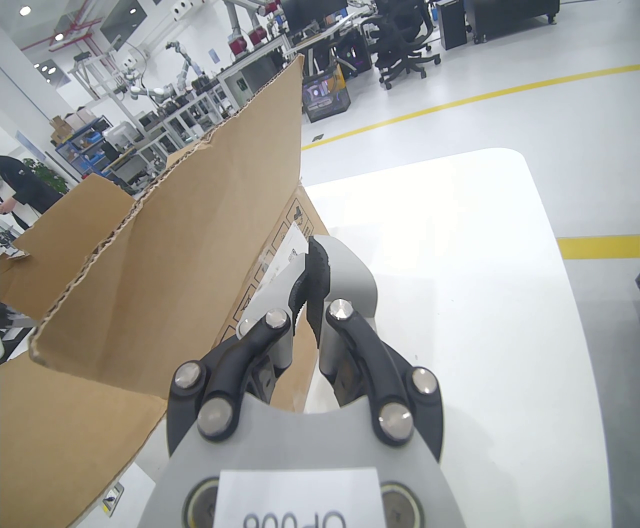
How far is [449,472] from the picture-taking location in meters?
0.156

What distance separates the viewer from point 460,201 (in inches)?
11.92

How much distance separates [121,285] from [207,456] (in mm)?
69

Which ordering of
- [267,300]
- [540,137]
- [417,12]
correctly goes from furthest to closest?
[417,12] > [540,137] > [267,300]

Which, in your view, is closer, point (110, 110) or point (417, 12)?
point (417, 12)

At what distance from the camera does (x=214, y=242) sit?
5.00 inches

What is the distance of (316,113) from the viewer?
8.920ft

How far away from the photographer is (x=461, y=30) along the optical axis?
2425 millimetres

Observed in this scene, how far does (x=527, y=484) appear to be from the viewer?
0.134 metres

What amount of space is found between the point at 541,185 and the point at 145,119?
17.375 ft

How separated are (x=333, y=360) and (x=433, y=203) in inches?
11.75

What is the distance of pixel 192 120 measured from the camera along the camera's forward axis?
3939 mm

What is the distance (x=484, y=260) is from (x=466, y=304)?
0.056 meters

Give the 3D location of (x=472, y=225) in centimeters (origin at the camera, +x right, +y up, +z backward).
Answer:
(19.1, 3.3, -27.3)

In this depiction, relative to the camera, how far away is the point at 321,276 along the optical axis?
11.0cm

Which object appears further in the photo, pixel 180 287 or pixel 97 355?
pixel 180 287

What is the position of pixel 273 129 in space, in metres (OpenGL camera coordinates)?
(-0.025, 0.083, -0.158)

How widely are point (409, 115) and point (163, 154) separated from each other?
4083 millimetres

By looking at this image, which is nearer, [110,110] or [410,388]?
[410,388]

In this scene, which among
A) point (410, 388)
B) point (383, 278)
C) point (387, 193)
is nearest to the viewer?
point (410, 388)

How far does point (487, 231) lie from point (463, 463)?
223 mm

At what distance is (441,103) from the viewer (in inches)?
73.53

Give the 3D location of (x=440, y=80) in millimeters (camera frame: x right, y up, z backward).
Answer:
(1238, 1662, -2162)
